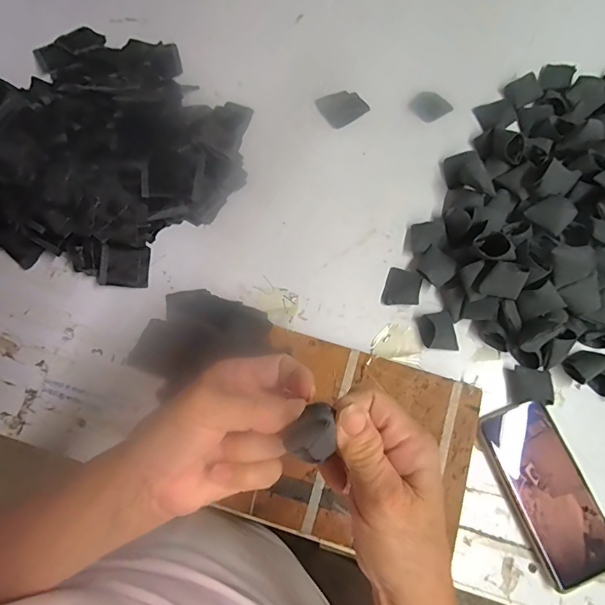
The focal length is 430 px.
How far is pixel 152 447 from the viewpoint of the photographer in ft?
0.717

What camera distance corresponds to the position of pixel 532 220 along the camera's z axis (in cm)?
45.7

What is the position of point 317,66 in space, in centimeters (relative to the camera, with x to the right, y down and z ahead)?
(2.0, -30.8, 55.5)

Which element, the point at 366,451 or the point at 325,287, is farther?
the point at 325,287

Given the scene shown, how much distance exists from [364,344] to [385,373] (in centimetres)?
3.9

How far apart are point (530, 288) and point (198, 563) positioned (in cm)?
39.5

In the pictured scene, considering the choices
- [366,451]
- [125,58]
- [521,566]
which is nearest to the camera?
[366,451]

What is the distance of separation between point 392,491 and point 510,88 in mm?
548

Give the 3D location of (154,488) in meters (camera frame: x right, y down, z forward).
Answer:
(-0.077, 0.097, 0.222)

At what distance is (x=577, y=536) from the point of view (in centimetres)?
39.6

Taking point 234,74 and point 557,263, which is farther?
point 234,74

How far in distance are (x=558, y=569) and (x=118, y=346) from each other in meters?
0.475

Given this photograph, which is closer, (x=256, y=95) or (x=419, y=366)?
(x=419, y=366)

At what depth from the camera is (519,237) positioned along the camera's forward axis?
1.493ft

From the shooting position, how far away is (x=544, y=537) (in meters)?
0.397

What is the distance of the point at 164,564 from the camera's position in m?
0.335

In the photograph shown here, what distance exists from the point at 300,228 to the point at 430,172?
0.173m

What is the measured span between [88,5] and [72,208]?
1.153 feet

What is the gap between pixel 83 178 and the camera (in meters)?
0.428

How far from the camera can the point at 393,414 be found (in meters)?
0.230

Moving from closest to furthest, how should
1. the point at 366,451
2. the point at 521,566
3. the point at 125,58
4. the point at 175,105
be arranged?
the point at 366,451, the point at 521,566, the point at 175,105, the point at 125,58

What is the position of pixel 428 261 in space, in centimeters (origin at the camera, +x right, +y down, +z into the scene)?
(13.6, -4.5, 46.2)

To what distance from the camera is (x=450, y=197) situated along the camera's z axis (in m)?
0.506
